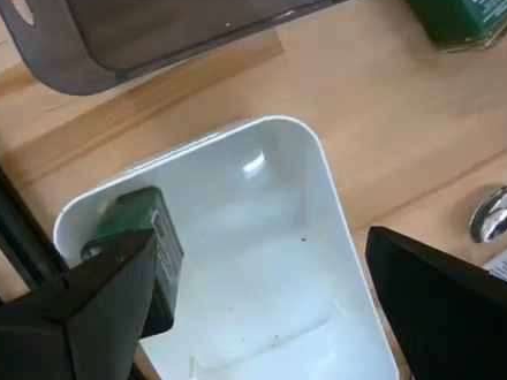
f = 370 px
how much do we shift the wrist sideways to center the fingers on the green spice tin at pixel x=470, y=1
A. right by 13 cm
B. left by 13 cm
A
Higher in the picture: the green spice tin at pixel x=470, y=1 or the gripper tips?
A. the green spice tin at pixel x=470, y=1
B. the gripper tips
A
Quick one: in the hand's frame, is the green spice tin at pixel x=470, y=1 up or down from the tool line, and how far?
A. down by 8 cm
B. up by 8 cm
B
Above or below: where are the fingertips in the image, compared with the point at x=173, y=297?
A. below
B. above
B
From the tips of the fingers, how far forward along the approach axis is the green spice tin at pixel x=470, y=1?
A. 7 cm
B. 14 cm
B
